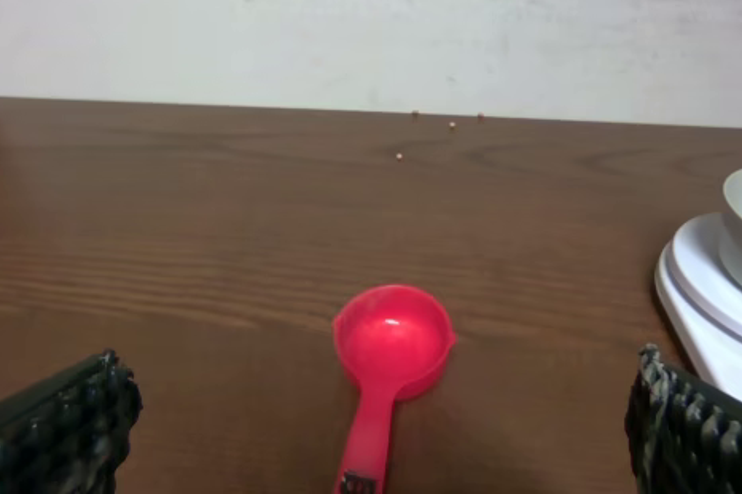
The left-right offset of the scoop at pixel (394, 337) with respect to the end effector is 5mm right.
The forward offset of the scoop at pixel (394, 337) from the gripper's fingertips along the gripper's pointing direction is 165mm.
